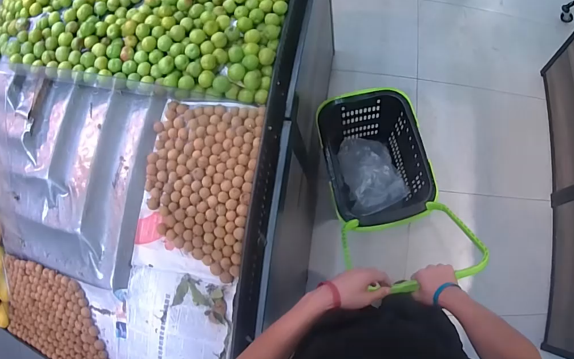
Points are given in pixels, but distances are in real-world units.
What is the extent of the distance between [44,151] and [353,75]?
153.2 centimetres

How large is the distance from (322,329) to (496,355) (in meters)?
0.38

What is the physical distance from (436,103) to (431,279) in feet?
4.24

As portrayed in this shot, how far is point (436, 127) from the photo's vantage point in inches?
66.73

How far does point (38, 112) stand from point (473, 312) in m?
1.05

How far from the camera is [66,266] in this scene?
0.73m

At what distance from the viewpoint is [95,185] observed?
72.1cm

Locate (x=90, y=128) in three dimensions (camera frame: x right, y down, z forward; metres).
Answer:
(-0.467, -0.110, 0.736)

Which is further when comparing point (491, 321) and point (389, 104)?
point (389, 104)

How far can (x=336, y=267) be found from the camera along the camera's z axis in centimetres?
157.2

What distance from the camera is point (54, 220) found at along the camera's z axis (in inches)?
27.47

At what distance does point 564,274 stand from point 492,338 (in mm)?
1287

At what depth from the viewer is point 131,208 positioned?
74.2 centimetres

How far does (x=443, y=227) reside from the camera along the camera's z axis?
61.96 inches

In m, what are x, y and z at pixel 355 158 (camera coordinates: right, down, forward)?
(0.296, -0.089, 1.515)

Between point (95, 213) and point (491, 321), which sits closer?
point (491, 321)

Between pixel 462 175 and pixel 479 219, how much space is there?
24.3cm

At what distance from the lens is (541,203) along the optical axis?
4.875 feet

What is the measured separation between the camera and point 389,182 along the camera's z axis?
4.622 feet

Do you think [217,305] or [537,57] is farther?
[537,57]

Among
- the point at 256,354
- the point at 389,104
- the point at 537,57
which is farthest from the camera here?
the point at 537,57

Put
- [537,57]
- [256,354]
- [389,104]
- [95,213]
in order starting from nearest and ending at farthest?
[256,354]
[95,213]
[389,104]
[537,57]

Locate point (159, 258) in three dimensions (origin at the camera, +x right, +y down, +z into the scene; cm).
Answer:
(-28.3, 17.4, 73.0)
